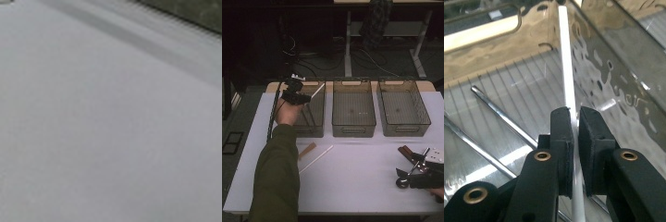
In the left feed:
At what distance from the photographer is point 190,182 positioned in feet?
0.562

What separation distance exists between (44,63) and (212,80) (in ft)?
0.285

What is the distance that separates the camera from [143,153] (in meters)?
0.187

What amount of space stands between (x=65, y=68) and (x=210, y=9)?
7.8 centimetres

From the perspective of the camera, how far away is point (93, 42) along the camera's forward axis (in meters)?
0.255

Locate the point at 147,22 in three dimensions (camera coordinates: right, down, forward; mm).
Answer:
(20, -47, 262)

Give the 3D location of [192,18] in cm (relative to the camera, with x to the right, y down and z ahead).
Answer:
(4.3, -4.8, 25.2)

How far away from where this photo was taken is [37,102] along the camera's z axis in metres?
0.223

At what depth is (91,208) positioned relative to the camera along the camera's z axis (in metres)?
0.169

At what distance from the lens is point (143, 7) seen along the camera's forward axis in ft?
0.902

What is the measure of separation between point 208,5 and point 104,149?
9.7 cm

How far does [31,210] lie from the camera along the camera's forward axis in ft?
0.569

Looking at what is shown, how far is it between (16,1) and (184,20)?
111mm

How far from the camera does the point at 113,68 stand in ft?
0.769

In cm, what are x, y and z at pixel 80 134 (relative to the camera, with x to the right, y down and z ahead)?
(-1.3, 1.0, 20.1)

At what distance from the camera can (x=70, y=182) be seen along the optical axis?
0.595ft
